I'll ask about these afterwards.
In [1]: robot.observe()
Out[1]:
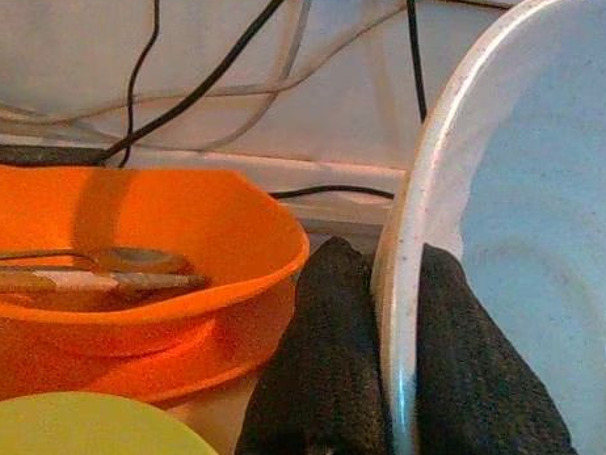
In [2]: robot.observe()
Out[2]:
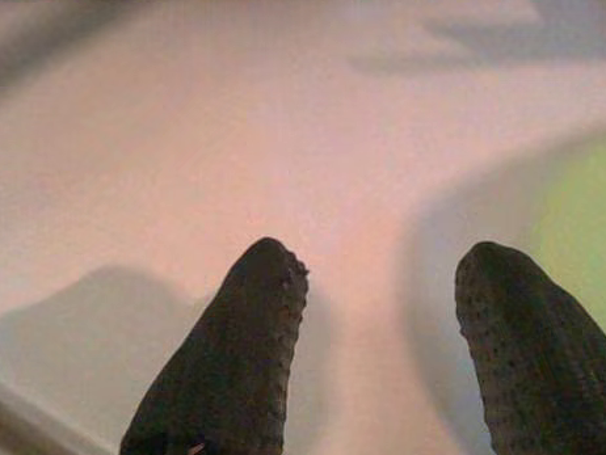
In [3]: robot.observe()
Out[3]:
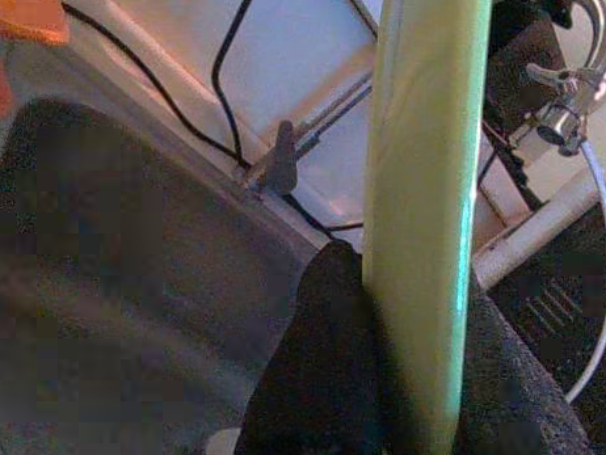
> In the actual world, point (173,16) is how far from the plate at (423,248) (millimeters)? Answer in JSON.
{"value_mm": 468}
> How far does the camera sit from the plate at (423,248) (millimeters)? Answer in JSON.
{"value_mm": 61}
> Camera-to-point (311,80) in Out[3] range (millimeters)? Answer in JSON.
{"value_mm": 546}
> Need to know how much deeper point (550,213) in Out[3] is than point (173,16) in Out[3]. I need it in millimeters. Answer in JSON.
{"value_mm": 168}
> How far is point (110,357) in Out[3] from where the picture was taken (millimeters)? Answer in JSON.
{"value_mm": 491}
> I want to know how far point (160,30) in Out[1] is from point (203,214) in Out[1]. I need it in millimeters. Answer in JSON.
{"value_mm": 190}
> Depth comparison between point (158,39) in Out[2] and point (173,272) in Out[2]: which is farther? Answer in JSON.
{"value": "point (158,39) in Out[2]"}
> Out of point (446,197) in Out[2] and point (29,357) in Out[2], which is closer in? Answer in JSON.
{"value": "point (29,357) in Out[2]"}
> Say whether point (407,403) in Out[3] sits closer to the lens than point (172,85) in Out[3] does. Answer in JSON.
{"value": true}
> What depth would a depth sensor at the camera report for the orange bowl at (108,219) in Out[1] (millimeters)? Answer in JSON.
{"value_mm": 346}
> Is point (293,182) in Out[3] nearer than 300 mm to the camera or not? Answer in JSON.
{"value": false}
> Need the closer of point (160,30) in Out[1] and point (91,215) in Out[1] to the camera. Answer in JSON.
{"value": "point (91,215) in Out[1]"}
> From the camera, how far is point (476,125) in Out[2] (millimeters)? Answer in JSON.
{"value_mm": 216}
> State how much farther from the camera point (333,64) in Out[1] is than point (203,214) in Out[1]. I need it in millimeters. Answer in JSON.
{"value_mm": 121}
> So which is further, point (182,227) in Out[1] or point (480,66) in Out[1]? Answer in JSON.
{"value": "point (182,227) in Out[1]"}
